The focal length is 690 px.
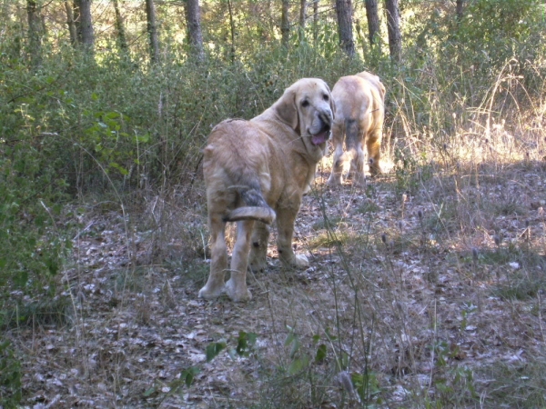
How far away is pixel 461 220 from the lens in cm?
711

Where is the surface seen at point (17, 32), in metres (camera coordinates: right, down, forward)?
(-3.45, -2.33, 9.36)

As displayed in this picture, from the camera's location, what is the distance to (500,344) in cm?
454

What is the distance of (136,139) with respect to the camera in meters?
5.16

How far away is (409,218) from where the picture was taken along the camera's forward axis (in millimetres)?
8086

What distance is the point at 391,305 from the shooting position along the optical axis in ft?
14.4

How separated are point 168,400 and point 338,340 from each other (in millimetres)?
1207

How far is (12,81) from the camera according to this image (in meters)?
5.17

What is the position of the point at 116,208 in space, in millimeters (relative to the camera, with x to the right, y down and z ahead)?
(-1920, 50, 8461)

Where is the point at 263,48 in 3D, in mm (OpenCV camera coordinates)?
(-172, -2817, 12484)

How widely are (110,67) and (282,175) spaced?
202 inches

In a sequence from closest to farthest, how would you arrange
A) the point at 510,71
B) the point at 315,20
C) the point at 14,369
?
the point at 14,369 < the point at 510,71 < the point at 315,20

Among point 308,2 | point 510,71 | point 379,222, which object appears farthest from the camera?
point 308,2

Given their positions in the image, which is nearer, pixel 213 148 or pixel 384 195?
pixel 213 148

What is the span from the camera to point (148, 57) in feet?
39.4

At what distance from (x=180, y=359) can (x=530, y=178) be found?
5807 millimetres

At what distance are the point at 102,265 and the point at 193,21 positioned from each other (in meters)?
11.0

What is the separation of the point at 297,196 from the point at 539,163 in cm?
445

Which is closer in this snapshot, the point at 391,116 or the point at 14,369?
the point at 14,369

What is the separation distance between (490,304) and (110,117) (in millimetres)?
3075

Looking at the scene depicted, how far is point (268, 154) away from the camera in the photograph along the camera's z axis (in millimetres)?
6105

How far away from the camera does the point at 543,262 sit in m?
5.76
